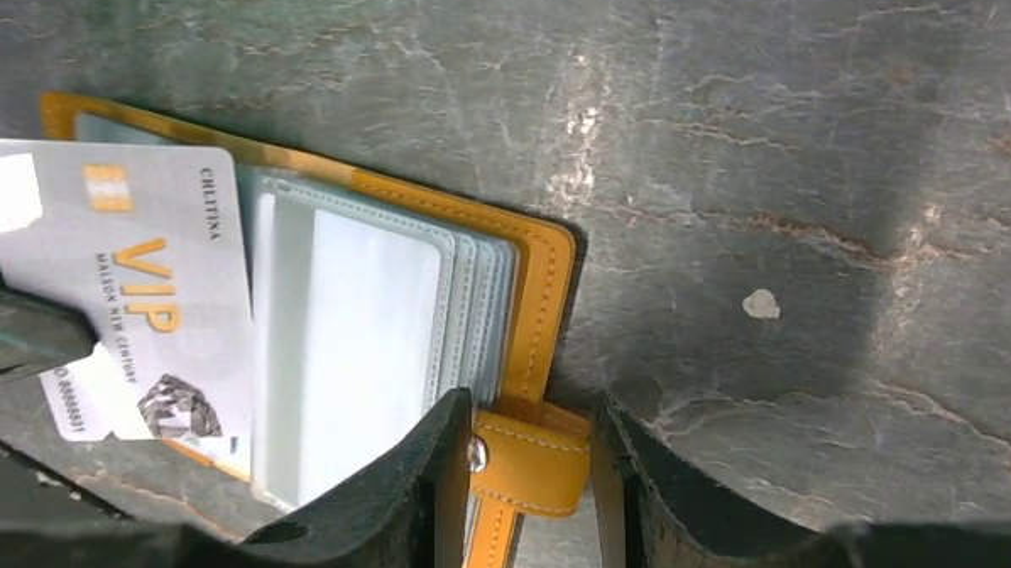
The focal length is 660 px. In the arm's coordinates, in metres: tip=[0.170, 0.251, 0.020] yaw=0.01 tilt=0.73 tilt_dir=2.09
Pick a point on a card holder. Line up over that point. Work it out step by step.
Card holder: pixel (543, 440)
Going straight down, the gripper lands at: (541, 396)
Offset right in the picture: about 0.003 m
Offset up in the picture: about -0.008 m
Picture right, in the arm's axes = (cos(yaw), sin(yaw)) = (cos(0.01), sin(0.01)) = (1.000, 0.010)
Picture up, in the arm's axes = (-sin(yaw), cos(yaw)) = (-0.010, 1.000)
Move = offset right * picture right + offset up * picture up = 0.003 * (1.000, 0.010) + (-0.008) * (-0.010, 1.000) = (0.003, -0.008) m
Goal = tip + move = (0.170, 0.251) + (0.003, -0.008) = (0.173, 0.243) m
Length of the move = sqrt(0.003^2 + (-0.008)^2) = 0.009 m
Lined up before the move (within 0.02 m)? 0.009 < 0.02, so yes
